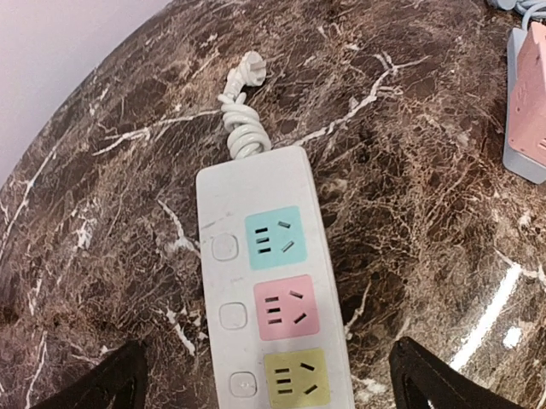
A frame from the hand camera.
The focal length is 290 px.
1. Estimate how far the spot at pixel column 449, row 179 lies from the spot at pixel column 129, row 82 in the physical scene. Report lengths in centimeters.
35.8 cm.
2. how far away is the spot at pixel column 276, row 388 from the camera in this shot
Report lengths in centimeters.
14.1 cm.
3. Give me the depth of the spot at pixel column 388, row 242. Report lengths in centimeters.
18.3 cm.
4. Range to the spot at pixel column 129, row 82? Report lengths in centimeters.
31.7 cm.
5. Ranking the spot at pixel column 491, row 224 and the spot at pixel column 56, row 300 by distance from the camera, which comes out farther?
The spot at pixel column 56, row 300.
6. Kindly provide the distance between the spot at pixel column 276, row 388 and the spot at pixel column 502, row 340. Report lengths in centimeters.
15.4 cm.
